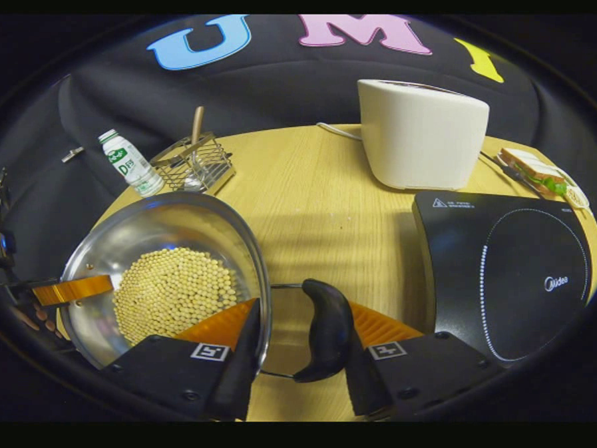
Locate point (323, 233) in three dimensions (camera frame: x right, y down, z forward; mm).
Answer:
(30, 13, 239)

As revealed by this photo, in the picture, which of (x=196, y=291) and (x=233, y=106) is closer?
(x=196, y=291)

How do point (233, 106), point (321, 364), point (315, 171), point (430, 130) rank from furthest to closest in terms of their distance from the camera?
point (233, 106) > point (315, 171) > point (430, 130) > point (321, 364)

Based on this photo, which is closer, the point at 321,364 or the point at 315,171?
the point at 321,364

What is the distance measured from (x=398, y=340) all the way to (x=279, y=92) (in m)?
0.710

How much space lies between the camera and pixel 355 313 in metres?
0.110

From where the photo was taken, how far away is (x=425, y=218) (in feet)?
0.534

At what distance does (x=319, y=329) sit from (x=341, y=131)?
1.532ft

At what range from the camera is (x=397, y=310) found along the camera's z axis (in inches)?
6.23

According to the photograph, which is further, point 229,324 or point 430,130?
point 430,130

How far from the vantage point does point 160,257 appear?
209 millimetres

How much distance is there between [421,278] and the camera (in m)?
0.173

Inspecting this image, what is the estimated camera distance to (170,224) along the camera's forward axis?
205 mm

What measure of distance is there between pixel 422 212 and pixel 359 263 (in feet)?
0.299

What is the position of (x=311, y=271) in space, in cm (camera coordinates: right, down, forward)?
(1.4, 5.7, 20.7)

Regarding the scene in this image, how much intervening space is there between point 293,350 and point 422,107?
0.306m

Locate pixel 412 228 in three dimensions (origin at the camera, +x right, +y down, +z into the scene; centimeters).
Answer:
(14.0, 0.5, 21.8)

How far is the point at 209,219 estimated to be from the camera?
0.607 ft

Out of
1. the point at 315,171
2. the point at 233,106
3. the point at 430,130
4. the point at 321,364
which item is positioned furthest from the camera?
the point at 233,106

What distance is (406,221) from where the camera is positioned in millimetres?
227

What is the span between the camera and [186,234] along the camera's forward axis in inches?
8.27

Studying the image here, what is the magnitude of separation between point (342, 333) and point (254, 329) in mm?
48

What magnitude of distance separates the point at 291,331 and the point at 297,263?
84 mm
